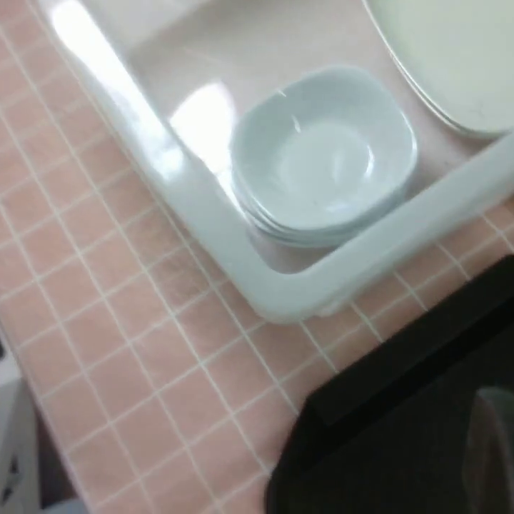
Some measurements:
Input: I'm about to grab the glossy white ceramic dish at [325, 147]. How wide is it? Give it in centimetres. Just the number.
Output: 13.0
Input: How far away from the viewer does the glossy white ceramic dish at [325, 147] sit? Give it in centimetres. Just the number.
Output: 47.7
